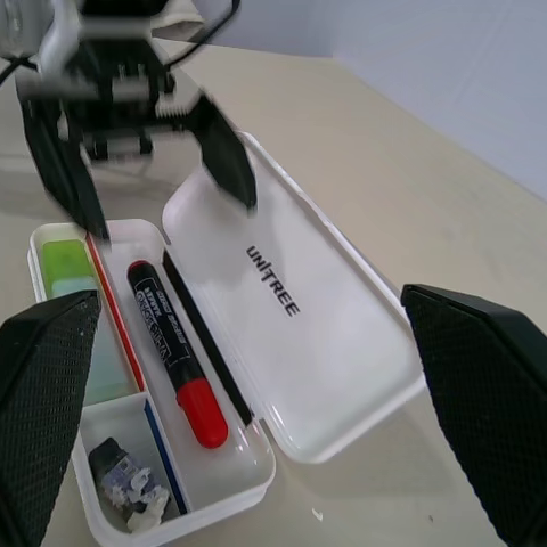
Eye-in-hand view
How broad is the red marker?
0.017 metres
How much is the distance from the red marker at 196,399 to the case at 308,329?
0.066 metres
